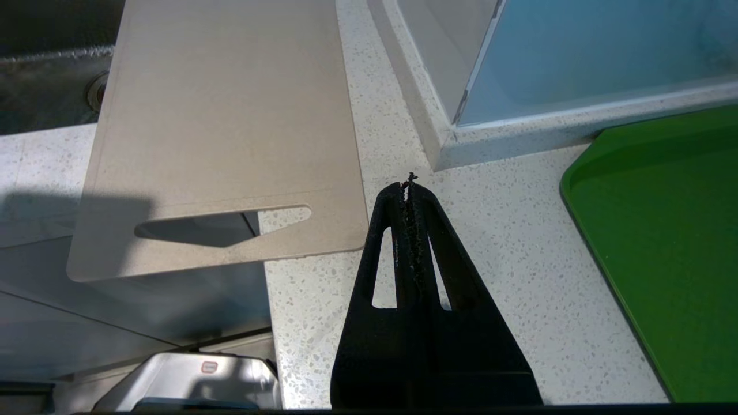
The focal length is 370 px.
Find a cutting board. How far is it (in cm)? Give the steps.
Position in the image: (223, 139)
Opposite edges: (95, 142), (350, 112)
Apparent span = sqrt((350 - 95)^2 + (142 - 112)^2) = 257 px
True span: about 24.7 cm
Distance = focal length * true span / apparent span = 370 * 24.7 / 257 = 35.6 cm
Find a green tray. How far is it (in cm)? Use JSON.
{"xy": [649, 185], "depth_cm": 37.6}
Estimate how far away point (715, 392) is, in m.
0.288
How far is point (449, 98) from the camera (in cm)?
33.0
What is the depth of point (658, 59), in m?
0.320
